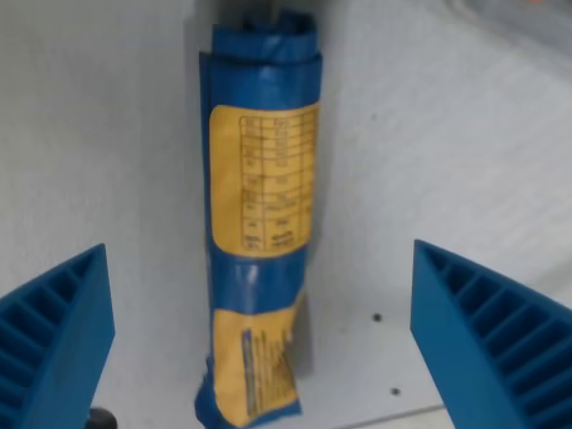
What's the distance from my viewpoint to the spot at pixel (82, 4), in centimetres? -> It's roughly 24.6cm from the lens.
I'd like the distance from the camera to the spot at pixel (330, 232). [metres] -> 0.281m from the camera.
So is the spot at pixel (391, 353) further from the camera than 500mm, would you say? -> nope
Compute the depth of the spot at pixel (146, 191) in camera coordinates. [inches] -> The camera is 10.6in from the spot at pixel (146, 191).
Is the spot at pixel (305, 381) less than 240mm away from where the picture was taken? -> nope
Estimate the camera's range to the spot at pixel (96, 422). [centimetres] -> About 30.6cm.
